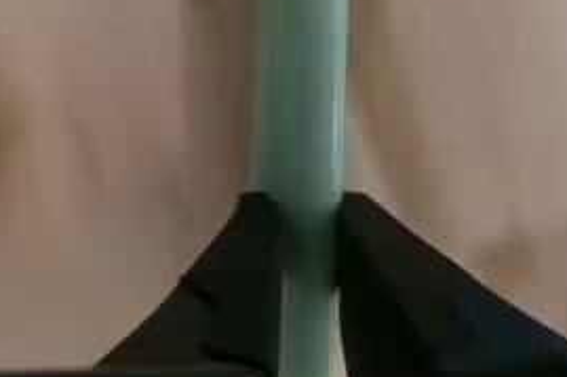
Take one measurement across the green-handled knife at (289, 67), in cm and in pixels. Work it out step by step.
Actual size ≈ 1.1 cm
Endpoints: (256, 66), (347, 69)
Size in pixels = √((347 - 256)² + (69 - 66)²) = 91 px
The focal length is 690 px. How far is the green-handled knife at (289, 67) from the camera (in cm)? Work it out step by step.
Distance = focal length × actual size / size in pixels = 690 × 1.1 / 91 = 8.3 cm
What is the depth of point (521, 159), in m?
0.09
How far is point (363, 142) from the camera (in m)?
0.09
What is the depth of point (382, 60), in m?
0.09
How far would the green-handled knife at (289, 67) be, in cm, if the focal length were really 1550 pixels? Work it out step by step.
Distance = focal length × actual size / size in pixels = 1550 × 1.1 / 91 = 18.7 cm
